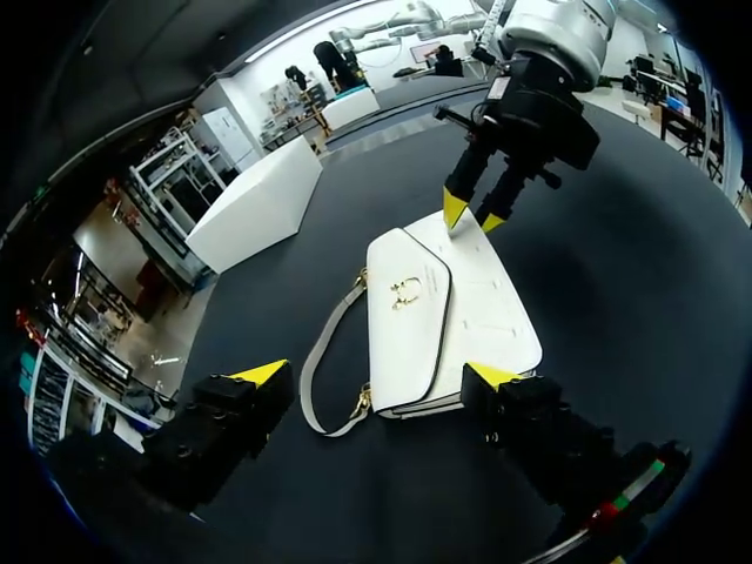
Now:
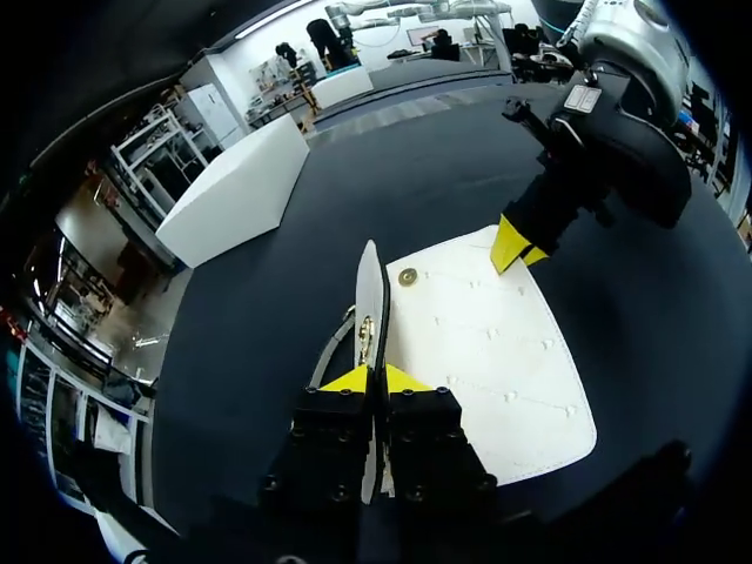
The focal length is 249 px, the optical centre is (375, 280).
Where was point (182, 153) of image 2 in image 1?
[200, 175]
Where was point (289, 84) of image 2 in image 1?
[300, 106]
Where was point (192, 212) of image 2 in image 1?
[219, 221]
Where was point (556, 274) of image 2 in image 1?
[530, 248]
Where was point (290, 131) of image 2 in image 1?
[305, 150]
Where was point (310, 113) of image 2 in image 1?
[322, 134]
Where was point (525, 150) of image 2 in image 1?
hidden
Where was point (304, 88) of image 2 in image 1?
[315, 110]
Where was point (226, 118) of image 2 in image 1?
[240, 140]
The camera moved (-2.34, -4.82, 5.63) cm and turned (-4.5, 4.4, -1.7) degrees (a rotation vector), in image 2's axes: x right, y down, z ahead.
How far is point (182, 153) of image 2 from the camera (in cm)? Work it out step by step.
In image 1: (200, 175)
Lens distortion: too large to triangulate
Depth ~ 259.8 cm
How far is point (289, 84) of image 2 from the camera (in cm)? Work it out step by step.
In image 1: (300, 106)
Lens distortion: too large to triangulate
Depth ~ 397.7 cm
